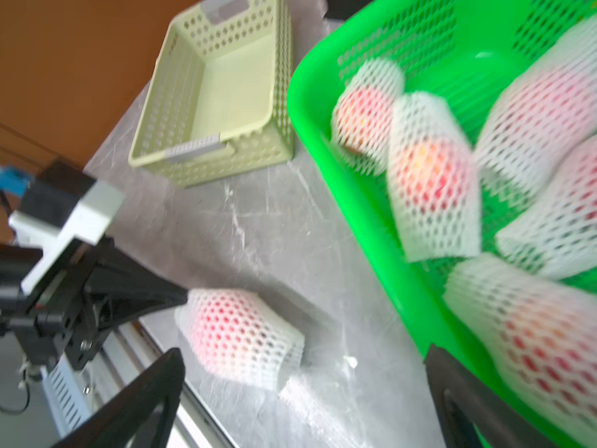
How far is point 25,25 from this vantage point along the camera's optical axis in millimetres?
459

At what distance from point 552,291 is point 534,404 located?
0.06 meters

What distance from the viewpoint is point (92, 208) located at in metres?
0.17

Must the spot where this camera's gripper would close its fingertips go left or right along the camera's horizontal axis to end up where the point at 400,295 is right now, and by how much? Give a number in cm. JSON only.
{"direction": "right", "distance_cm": 5.6}

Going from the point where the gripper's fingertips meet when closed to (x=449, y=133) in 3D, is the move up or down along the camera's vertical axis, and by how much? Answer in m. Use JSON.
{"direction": "up", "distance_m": 0.115}

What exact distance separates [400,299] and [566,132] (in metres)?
0.16

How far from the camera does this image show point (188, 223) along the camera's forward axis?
36.9 centimetres

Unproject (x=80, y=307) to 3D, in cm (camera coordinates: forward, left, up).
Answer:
(20.6, 17.3, -6.2)

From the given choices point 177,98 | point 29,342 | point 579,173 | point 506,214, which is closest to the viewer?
point 579,173

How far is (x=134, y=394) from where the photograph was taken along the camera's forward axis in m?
0.07

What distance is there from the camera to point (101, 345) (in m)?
0.36

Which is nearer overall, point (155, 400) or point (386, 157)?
point (155, 400)

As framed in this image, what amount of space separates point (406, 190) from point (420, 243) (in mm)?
42

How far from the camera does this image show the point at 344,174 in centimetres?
18.9

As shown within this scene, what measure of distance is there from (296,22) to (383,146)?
0.34 meters

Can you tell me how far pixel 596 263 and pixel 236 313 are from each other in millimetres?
259

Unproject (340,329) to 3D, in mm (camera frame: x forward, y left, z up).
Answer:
(243, -41, -95)

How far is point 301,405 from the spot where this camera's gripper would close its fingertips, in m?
0.17

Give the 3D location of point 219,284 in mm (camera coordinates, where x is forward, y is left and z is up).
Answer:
(314, 97, -69)

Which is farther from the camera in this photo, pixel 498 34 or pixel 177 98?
pixel 177 98

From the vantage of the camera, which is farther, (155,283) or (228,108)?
(228,108)

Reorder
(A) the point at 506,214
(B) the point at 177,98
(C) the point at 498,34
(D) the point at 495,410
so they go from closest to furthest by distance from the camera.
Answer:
(D) the point at 495,410 → (A) the point at 506,214 → (C) the point at 498,34 → (B) the point at 177,98

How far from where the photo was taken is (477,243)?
0.620 feet

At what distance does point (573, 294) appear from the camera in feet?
0.46

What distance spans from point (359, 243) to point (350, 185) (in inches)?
1.69

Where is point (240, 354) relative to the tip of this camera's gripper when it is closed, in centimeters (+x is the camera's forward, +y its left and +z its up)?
(11.2, 5.1, -5.0)

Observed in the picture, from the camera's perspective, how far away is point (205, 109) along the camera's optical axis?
444mm
